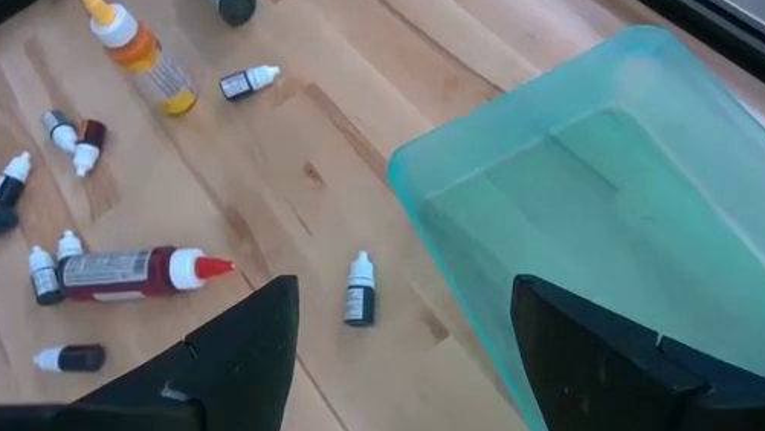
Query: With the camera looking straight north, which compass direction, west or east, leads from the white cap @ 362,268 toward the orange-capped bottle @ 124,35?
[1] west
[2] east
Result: 1
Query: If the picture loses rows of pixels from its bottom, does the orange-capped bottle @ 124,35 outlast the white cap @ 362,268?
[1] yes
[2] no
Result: 1
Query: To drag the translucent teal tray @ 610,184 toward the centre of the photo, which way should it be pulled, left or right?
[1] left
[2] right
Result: 1
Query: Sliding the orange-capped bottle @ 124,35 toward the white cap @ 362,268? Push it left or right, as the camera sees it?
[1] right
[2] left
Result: 1
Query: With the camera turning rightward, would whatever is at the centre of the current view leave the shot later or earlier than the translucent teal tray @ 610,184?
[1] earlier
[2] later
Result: 1
